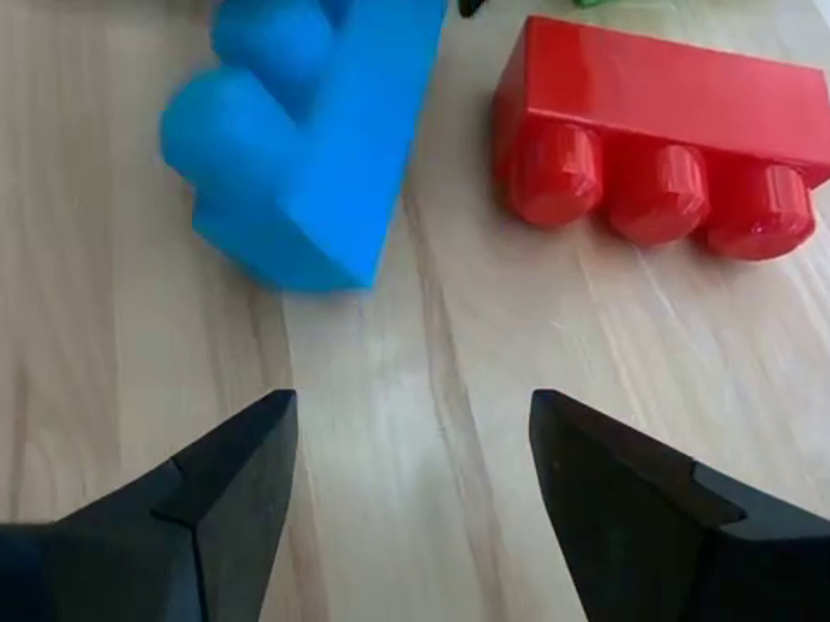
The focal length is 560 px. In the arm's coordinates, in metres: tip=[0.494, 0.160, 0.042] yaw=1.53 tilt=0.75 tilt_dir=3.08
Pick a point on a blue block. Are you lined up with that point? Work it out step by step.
Blue block: at (291, 123)
Where the gripper would land if lowered straight down: (395, 446)
Offset right in the picture: about -0.028 m
Offset up in the picture: about 0.071 m
Picture right, in the arm's axes = (cos(yaw), sin(yaw)) = (cos(1.53), sin(1.53)) = (0.041, 0.999)
Picture up, in the arm's axes = (-sin(yaw), cos(yaw)) = (-0.999, 0.041)
Move = offset right * picture right + offset up * picture up = -0.028 * (0.041, 0.999) + 0.071 * (-0.999, 0.041) = (-0.072, -0.025) m
Target = tip + move = (0.494, 0.160) + (-0.072, -0.025) = (0.422, 0.135) m
Length of the move = sqrt((-0.072)^2 + (-0.025)^2) = 0.076 m
Lined up (within 0.02 m)? 0.076 >= 0.02, so no
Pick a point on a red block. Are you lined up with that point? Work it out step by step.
Red block: at (663, 130)
Where the gripper would land if lowered straight down: (395, 446)
Offset right in the picture: about 0.076 m
Offset up in the picture: about 0.084 m
Picture right, in the arm's axes = (cos(yaw), sin(yaw)) = (cos(1.53), sin(1.53)) = (0.041, 0.999)
Picture up, in the arm's axes = (-sin(yaw), cos(yaw)) = (-0.999, 0.041)
Move = offset right * picture right + offset up * picture up = 0.076 * (0.041, 0.999) + 0.084 * (-0.999, 0.041) = (-0.081, 0.079) m
Target = tip + move = (0.494, 0.160) + (-0.081, 0.079) = (0.413, 0.239) m
Length of the move = sqrt((-0.081)^2 + 0.079^2) = 0.113 m
Lined up (within 0.02 m)? 0.113 >= 0.02, so no
